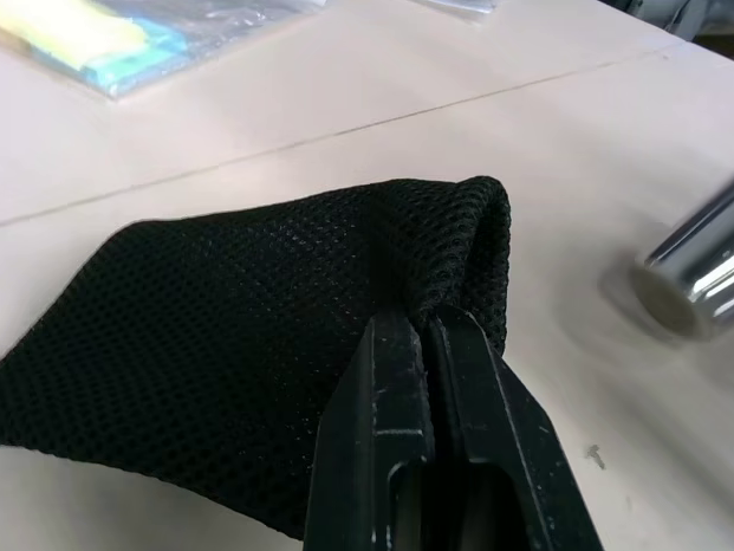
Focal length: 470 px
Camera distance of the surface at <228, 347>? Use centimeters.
Approximately 12.3 cm.

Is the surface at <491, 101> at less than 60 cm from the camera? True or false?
true

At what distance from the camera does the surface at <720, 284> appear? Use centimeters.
The camera is 17.4 cm from the surface at <720, 284>.

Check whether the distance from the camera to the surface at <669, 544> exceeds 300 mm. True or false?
false

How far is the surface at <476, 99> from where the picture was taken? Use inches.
Close to 13.8 in.

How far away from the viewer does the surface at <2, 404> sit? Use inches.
5.2 in, roughly.

